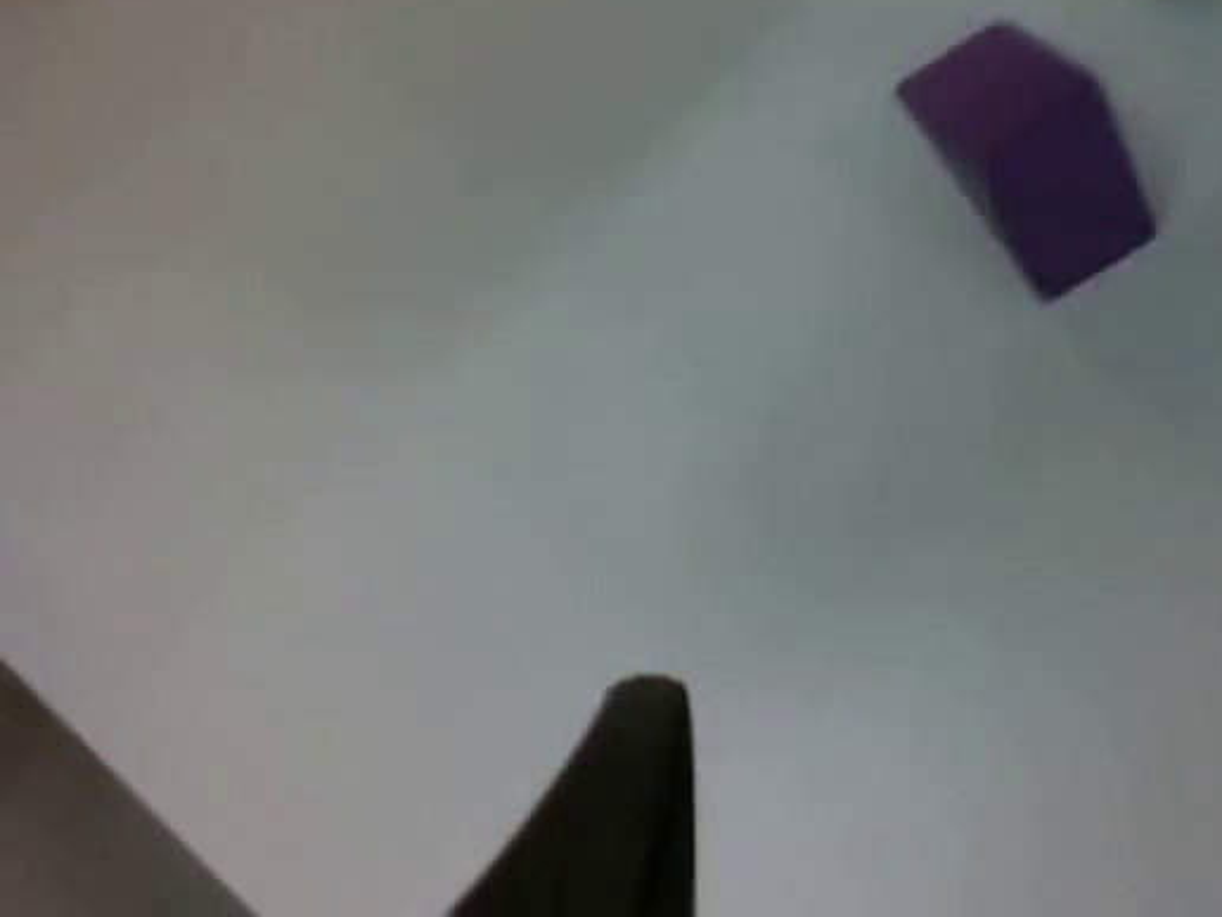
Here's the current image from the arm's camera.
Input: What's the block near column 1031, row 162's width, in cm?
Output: ~3.2cm
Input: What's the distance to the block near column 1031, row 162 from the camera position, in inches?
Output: ~11.3in
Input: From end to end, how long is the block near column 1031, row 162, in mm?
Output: ~58mm
